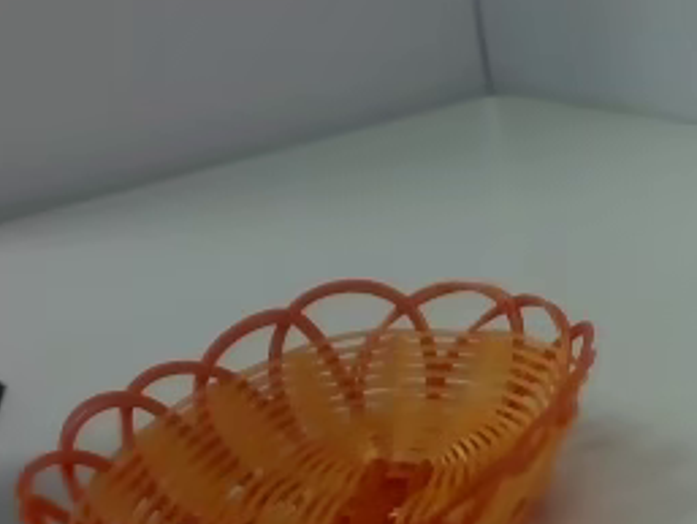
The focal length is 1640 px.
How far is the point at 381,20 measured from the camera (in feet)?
3.13

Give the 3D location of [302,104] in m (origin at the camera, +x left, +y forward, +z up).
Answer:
(0.025, 0.940, 0.088)

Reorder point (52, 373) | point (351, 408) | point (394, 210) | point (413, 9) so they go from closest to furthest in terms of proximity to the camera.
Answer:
point (351, 408)
point (52, 373)
point (394, 210)
point (413, 9)

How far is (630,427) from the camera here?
47.2 cm

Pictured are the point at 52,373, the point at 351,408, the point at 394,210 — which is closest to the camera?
the point at 351,408

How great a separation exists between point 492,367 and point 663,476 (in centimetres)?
5.6

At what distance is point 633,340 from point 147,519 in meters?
0.21

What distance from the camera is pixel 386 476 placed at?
0.43m

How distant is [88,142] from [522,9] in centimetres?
25.1

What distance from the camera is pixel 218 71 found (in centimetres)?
91.5

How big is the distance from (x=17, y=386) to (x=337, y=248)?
6.51 inches

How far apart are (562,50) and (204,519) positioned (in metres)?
0.56

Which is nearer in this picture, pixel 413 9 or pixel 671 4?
pixel 671 4

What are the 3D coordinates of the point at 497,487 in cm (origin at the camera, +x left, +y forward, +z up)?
(-3.4, 37.0, -5.1)

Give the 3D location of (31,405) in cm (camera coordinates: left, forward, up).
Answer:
(11.0, 58.7, -5.1)

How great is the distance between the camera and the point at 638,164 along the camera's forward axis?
767 millimetres

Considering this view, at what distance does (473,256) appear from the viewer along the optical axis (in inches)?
26.23

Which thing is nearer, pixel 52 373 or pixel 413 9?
pixel 52 373

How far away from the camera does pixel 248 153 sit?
93.0 cm

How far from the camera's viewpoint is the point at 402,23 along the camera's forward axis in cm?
96.0

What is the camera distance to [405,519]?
1.318 ft

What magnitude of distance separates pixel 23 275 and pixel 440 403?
372mm
